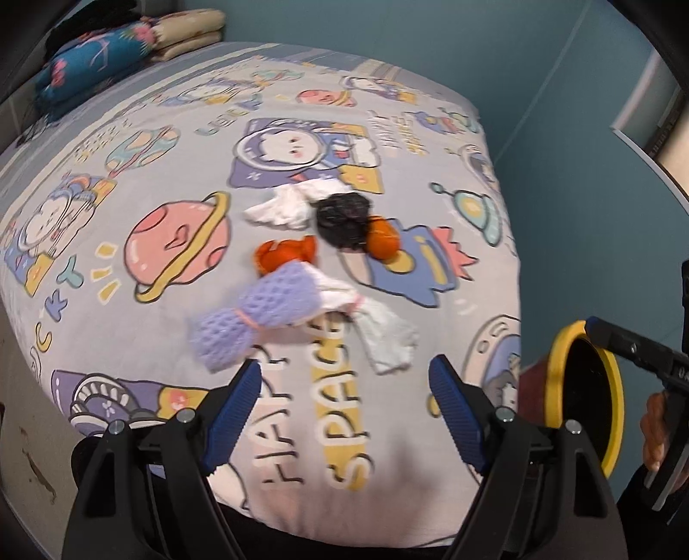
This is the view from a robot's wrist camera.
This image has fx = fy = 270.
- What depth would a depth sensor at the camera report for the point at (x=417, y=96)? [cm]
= 73.6
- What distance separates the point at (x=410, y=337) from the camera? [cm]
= 26.0
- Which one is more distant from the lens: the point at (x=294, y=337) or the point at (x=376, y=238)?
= point at (x=376, y=238)
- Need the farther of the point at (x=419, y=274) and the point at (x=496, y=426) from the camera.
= point at (x=419, y=274)
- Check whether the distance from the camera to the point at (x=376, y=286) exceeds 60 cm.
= Nope
